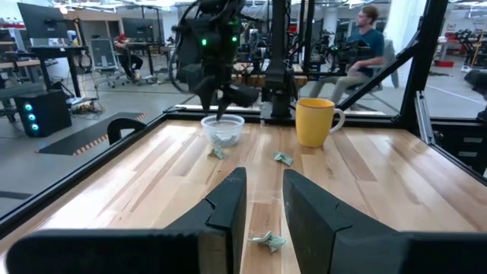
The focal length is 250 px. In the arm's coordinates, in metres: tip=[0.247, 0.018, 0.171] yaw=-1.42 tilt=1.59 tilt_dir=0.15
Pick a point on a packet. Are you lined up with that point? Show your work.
Packet: at (268, 240)
Spot straight below the gripper: below the picture
Error right in the picture ≈ 0.018 m
Error up in the picture ≈ 0.160 m
Picture right, in the arm's axes = (cos(yaw), sin(yaw)) = (cos(-1.42), sin(-1.42)) = (0.150, -0.989)
Picture up, in the arm's axes = (-sin(yaw), cos(yaw)) = (0.989, 0.150)
Move = error right × picture right + error up × picture up = 0.018 × (0.150, -0.989) + 0.160 × (0.989, 0.150) = (0.161, 0.006) m
Target = tip + move = (0.247, 0.018) + (0.161, 0.006) = (0.408, 0.024) m
Distance to move = √(0.161² + 0.006²) = 0.161 m
Lined up (within 0.02 m)? 0.161 ≥ 0.02, so no
